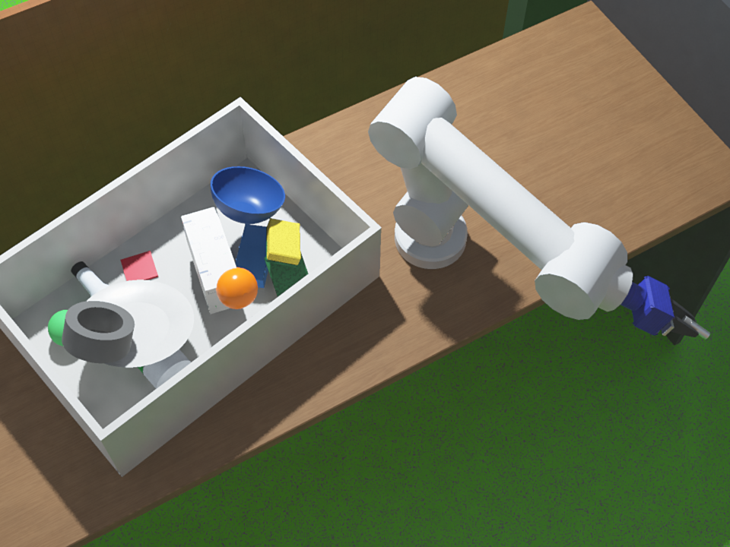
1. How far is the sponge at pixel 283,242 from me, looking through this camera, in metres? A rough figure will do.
1.9
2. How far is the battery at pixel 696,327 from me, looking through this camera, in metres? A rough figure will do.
1.7
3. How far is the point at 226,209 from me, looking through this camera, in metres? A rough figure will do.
1.9
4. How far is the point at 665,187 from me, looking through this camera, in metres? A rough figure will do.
2.1
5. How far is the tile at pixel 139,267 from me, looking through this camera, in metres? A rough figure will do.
2.0
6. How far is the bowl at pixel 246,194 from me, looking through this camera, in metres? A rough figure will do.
2.0
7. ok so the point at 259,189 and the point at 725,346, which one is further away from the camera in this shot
point at 725,346
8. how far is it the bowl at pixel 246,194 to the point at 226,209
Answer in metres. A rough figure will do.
0.1
